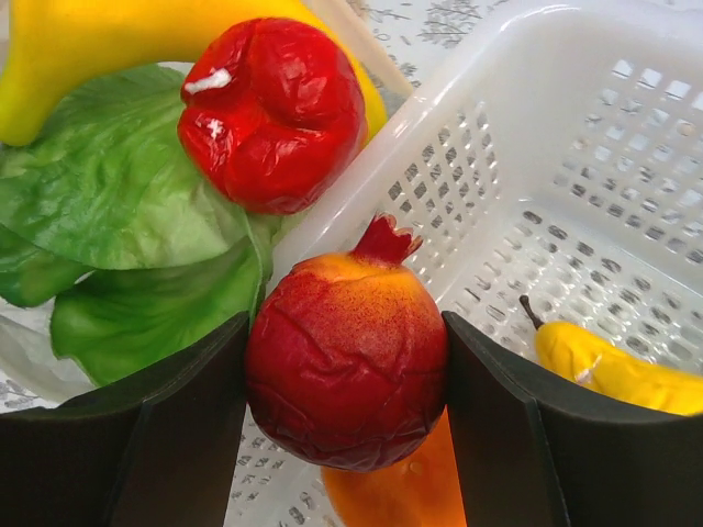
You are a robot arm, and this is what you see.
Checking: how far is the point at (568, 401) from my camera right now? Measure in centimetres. 7.4
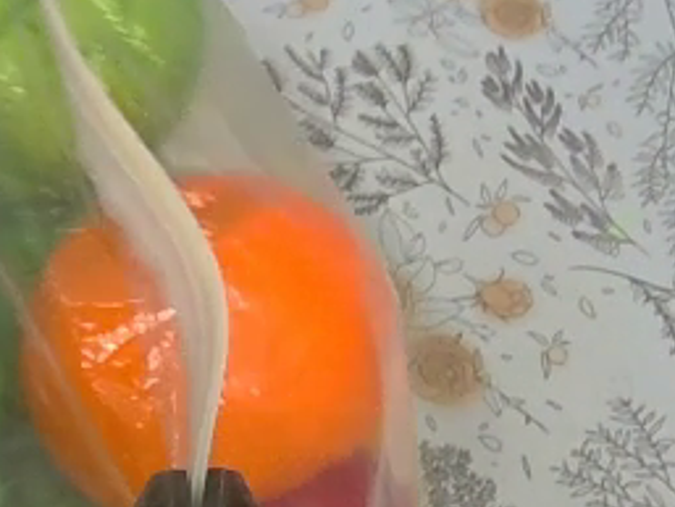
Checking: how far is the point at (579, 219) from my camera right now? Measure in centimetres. 42.7
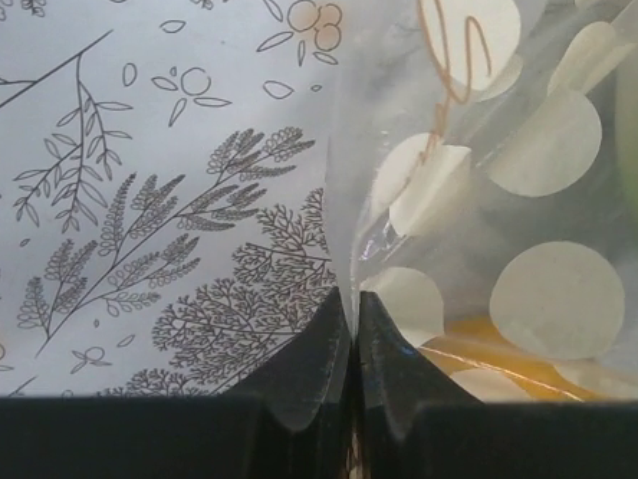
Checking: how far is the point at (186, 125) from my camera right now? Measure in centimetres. 16.9
